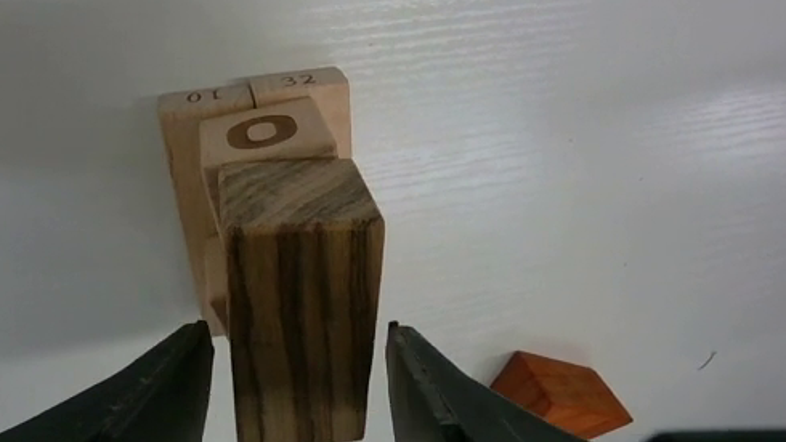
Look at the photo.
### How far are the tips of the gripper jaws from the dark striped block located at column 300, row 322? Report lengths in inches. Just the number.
1.1

